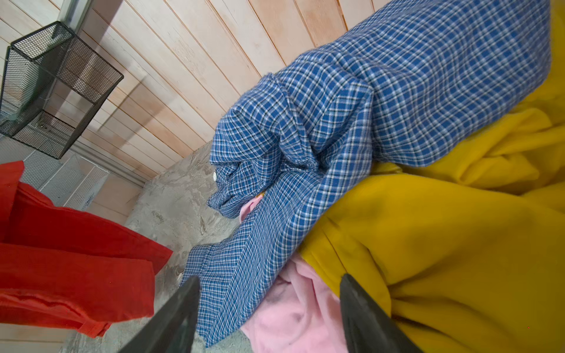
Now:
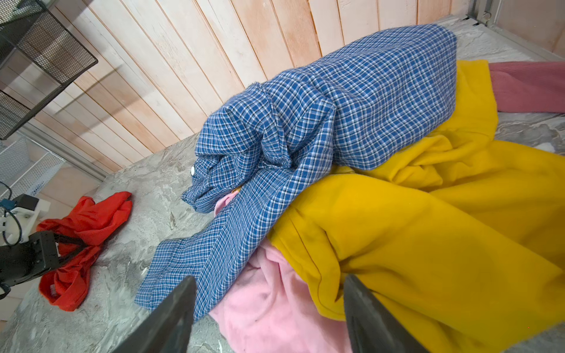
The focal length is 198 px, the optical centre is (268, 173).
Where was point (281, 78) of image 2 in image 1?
[298, 64]
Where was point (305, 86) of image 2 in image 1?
[330, 69]
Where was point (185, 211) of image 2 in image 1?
[214, 216]
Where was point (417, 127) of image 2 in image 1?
[495, 102]
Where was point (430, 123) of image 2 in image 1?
[515, 93]
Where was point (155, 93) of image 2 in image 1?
[178, 99]
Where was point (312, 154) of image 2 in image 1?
[345, 156]
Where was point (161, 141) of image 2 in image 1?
[189, 145]
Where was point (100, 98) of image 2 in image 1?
[131, 111]
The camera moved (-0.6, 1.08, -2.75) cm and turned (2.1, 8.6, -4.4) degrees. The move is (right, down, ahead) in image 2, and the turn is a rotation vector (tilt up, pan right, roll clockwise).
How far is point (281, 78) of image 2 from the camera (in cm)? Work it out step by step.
Same point in image 1: (298, 64)
Lens distortion: small, but non-square pixels can throw off triangulation
Estimated depth ≈ 16.1 cm
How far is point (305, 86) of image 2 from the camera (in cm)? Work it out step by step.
Same point in image 1: (330, 69)
Lens distortion: small
Corrected for the turn = (330, 69) rotated by (-2.1, -8.6, 4.4) degrees = (305, 85)
Disparity in y = 85 - 86 = -1 px, too small to triangulate
Estimated depth ≈ 15.3 cm
